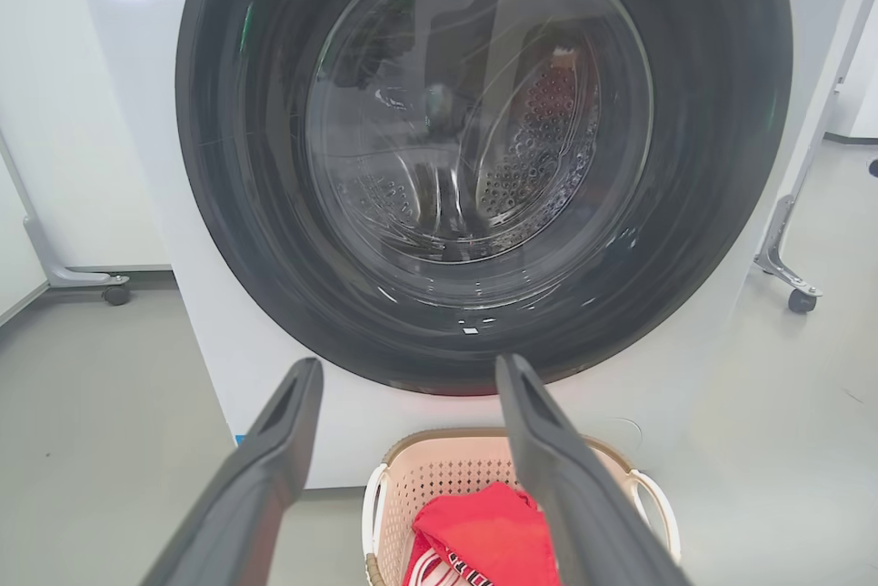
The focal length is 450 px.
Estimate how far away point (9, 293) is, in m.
0.853
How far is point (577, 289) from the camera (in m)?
0.413
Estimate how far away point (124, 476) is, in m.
0.632
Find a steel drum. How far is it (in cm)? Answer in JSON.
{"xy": [538, 144], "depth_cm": 39.9}
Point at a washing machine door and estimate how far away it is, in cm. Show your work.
Position in the image: (246, 208)
Edge pixels: (190, 183), (765, 183)
Span in pixels = 765 - 190 = 575 px
Actual span ≈ 44.6 cm
Depth = focal length · actual span / span in pixels = 450 · 44.6 / 575 = 34.9 cm
